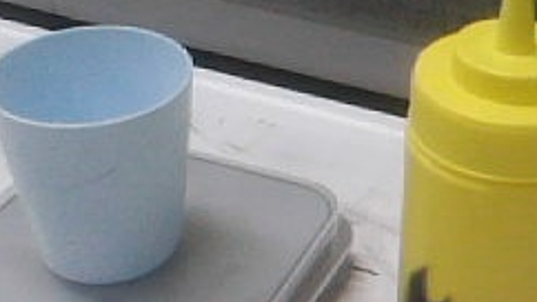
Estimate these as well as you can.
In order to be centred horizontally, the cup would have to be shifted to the right.
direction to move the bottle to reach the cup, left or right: left
